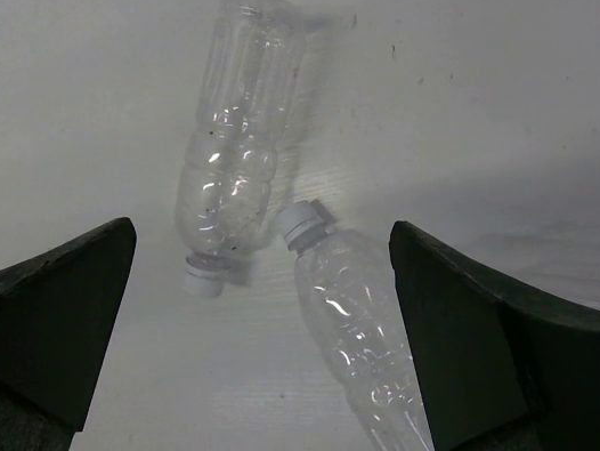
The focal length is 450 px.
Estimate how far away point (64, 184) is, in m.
0.40
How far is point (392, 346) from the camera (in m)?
0.31
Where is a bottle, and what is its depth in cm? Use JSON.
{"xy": [258, 42], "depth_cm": 31.7}
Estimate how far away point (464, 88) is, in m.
0.30
